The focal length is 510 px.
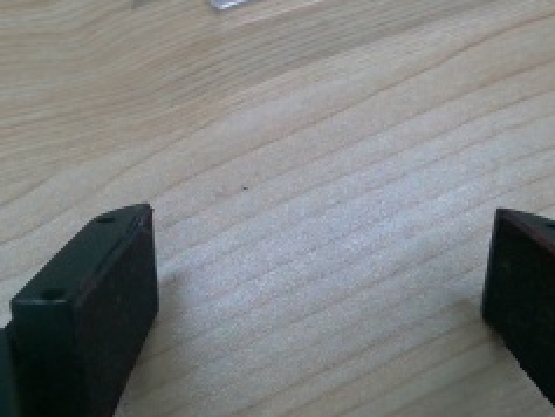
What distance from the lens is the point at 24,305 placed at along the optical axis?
0.07 metres

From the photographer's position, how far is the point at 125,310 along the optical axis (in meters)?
0.10

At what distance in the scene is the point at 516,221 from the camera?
120 millimetres

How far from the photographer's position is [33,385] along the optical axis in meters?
0.08

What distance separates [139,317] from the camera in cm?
10.9

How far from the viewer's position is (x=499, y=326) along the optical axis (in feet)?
0.43

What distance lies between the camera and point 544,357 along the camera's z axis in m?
0.10

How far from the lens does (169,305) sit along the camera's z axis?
6.12 inches

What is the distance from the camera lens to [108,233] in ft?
0.32
